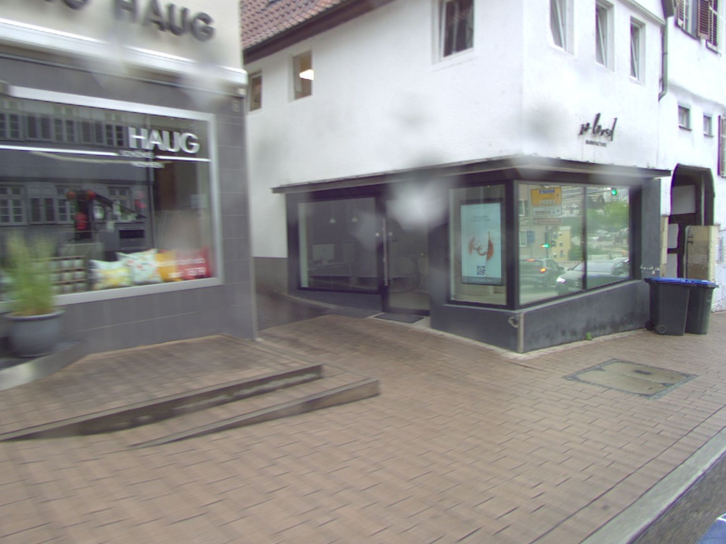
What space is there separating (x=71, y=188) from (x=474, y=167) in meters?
7.46

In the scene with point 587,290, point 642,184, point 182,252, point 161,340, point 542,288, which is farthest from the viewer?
point 642,184

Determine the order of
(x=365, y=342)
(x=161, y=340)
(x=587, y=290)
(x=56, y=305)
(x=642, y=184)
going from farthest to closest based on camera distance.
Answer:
1. (x=642, y=184)
2. (x=587, y=290)
3. (x=365, y=342)
4. (x=161, y=340)
5. (x=56, y=305)

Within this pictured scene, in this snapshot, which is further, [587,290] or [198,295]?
[587,290]

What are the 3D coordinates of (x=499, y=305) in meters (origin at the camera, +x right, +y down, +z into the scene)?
(1.99, 0.47, 7.83)

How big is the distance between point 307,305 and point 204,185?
12.9ft

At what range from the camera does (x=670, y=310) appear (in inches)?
403

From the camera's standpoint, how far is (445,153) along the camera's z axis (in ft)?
27.2

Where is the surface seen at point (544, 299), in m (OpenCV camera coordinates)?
(2.74, 0.39, 8.20)

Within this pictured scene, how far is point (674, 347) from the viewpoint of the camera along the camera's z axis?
8616 mm

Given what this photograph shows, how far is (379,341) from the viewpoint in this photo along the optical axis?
754 cm

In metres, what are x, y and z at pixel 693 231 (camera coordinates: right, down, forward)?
(9.08, -1.08, 15.16)

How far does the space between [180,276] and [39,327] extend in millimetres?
2129

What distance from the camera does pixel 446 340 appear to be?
25.7 ft

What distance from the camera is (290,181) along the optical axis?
35.2 feet

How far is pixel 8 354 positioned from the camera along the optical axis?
4697 millimetres

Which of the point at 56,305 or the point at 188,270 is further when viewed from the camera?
the point at 188,270

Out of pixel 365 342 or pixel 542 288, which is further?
pixel 542 288

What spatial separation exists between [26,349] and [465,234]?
881 centimetres

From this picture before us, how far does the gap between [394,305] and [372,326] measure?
3.94 feet

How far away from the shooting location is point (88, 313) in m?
5.49

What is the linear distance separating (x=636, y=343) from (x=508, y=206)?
10.6 ft

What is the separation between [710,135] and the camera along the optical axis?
1375 centimetres
